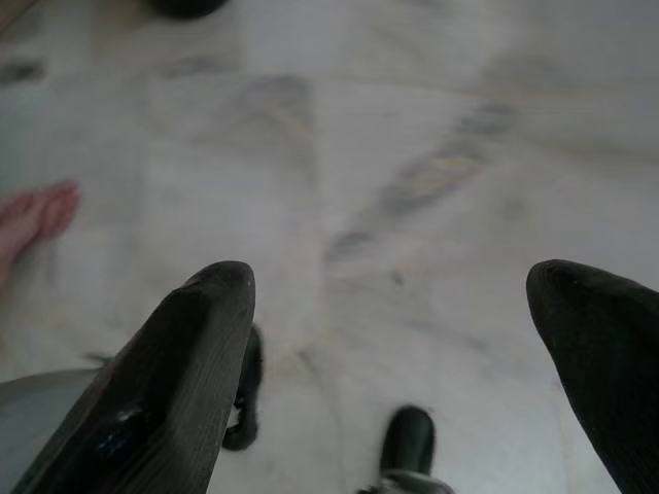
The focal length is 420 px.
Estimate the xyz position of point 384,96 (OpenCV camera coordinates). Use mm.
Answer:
(102, -277, 796)

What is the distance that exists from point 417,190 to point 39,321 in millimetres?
771

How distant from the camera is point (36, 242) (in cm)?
81.4

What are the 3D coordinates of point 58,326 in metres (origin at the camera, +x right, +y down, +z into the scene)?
(-0.533, 0.166, 0.814)

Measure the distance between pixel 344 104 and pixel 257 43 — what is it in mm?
217

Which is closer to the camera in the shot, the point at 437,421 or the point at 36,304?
the point at 437,421

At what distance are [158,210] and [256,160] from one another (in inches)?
8.52

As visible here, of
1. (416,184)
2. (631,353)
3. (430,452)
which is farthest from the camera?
(416,184)

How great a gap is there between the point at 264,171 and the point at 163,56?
0.34 meters

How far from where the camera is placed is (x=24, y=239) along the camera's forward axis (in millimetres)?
775

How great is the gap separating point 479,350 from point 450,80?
508mm

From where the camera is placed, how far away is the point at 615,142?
0.81 metres

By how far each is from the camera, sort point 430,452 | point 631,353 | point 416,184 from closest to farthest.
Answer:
point 631,353
point 430,452
point 416,184

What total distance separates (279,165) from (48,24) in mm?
633

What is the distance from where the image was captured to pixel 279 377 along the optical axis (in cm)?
66.4

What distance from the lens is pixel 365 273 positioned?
0.67m

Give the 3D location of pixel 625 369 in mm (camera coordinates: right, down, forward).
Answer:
(46, 20, 66)

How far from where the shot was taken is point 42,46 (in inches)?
35.96

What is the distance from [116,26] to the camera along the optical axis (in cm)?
88.3

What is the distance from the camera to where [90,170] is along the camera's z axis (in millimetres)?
847

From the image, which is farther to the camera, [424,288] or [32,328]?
[32,328]

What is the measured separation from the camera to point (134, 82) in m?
0.86
